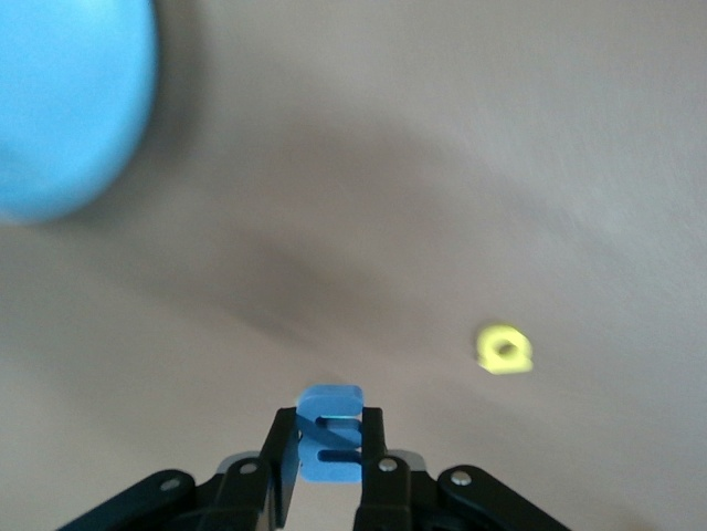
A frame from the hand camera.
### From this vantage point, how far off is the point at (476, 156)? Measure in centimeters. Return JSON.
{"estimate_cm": 22}

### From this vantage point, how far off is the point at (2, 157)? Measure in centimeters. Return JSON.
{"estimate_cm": 24}

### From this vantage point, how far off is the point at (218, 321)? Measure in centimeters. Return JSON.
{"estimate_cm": 26}

